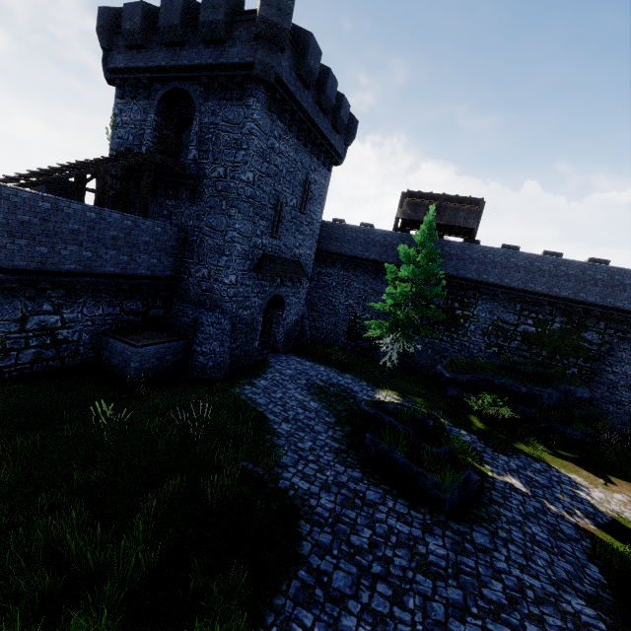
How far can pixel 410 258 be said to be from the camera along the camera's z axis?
59.6 feet

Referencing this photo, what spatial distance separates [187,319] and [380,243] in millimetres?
16685

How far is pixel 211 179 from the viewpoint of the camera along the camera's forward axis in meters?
15.5

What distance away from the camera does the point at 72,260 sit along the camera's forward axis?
11.8m

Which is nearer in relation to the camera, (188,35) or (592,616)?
(592,616)

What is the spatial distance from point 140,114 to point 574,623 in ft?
80.6

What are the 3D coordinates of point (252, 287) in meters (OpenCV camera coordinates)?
(-3.49, -1.57, 17.58)

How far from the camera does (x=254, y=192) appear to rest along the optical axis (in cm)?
1562

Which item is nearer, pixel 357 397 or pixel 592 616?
pixel 592 616

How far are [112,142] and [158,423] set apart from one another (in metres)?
16.6

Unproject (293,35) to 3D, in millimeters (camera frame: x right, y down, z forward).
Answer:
(-1021, -12860, 14516)

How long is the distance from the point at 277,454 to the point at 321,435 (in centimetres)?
272

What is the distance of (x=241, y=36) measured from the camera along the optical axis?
13.8 metres

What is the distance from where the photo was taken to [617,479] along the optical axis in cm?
1394

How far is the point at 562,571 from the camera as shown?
763cm

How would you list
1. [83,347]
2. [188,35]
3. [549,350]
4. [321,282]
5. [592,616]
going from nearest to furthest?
[592,616] → [83,347] → [188,35] → [549,350] → [321,282]

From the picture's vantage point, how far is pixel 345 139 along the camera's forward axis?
2245 cm

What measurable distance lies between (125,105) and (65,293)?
1189cm

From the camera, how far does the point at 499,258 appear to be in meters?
22.8

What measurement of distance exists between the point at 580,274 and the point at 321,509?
23.1 meters

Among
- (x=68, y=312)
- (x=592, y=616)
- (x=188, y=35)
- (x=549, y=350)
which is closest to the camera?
(x=592, y=616)

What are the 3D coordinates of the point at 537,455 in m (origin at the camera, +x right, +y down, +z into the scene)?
(9.90, 6.21, 14.05)

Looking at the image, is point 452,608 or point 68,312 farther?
point 68,312
